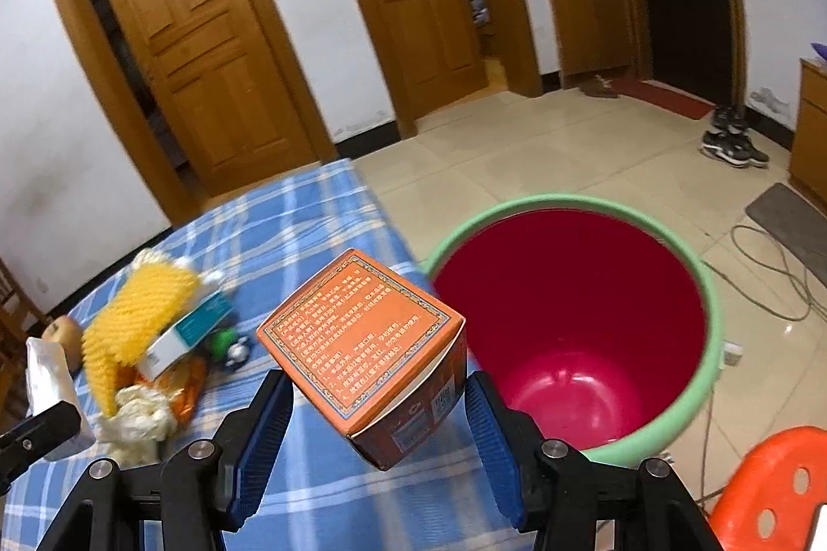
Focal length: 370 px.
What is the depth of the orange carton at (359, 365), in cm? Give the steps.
Real span ≈ 4.3 cm
Opposite edges: (316, 407), (432, 296)
Span in pixels = √((432 − 316)² + (407 − 296)²) = 161 px
Distance from the camera = focal length × real span ÷ span in pixels = 370 × 4.3 ÷ 161 = 9.9 cm
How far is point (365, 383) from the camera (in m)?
0.089
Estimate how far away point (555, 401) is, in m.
0.398
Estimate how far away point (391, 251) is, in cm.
29.6
